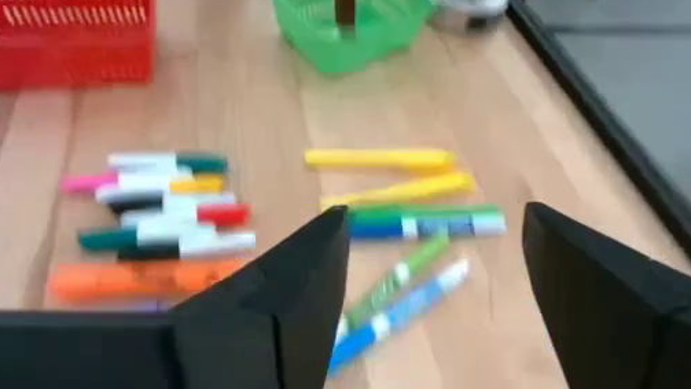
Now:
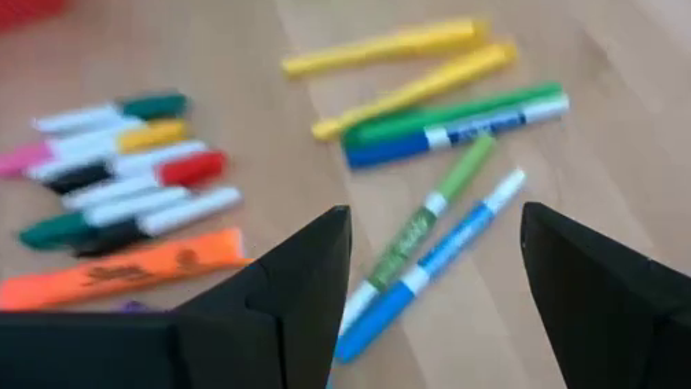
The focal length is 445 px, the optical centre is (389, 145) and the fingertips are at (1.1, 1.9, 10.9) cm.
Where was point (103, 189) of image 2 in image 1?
[151, 214]
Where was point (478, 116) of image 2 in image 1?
[440, 216]
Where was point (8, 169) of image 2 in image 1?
[80, 187]
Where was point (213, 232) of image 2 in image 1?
[234, 261]
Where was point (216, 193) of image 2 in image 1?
[238, 236]
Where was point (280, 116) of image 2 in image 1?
[296, 191]
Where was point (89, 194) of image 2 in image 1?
[140, 216]
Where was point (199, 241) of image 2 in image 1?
[220, 266]
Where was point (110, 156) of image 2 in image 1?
[162, 191]
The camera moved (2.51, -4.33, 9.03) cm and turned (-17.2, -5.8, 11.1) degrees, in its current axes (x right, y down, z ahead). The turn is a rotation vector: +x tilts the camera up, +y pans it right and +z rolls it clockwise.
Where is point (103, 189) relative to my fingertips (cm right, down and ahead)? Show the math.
Same point in image 1: (151, 214)
Lens distortion: small
With the camera's turn undone = (151, 214) rotated by (17.2, 5.8, -11.1) degrees = (213, 118)
Shift in x = 213 − 103 = 110 px
Pixels from centre = 213 − 389 = -176 px
Depth = (focal length × move right − pixels from centre × move ahead) / shift = (445 × 2.51 − (-176) × 9.03) / 110 = (1116.95 − (-1589.28)) / 110 = 2706.23 / 110 = 24.6 cm
Right of the camera ≈ -16.0 cm
Down from the camera ≈ 2.4 cm
Offset = (right, down, depth) − fingertips = (-16.0, 2.4, 24.6) − (1.1, 1.9, 10.9) = (-17.1, 0.5, 13.7) cm
Would the fingertips close on that exact spot? no
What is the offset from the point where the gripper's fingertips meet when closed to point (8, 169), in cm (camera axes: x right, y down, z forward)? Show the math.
Same point in image 1: (80, 187)
Lens distortion: small
With the camera's turn undone = (80, 187) rotated by (17.2, 5.8, -11.1) degrees = (143, 106)
Shift in x = 143 − 8 = 135 px
Pixels from centre = 143 − 389 = -246 px
Depth = (focal length × move right − pixels from centre × move ahead) / shift = (445 × 2.51 − (-246) × 9.03) / 135 = (1116.95 − (-2221.38)) / 135 = 3338.33 / 135 = 24.7 cm
Right of the camera ≈ -21.4 cm
Down from the camera ≈ 1.3 cm
Offset = (right, down, depth) − fingertips = (-21.4, 1.3, 24.7) − (1.1, 1.9, 10.9) = (-22.5, -0.6, 13.8) cm
Would the fingertips close on that exact spot? no
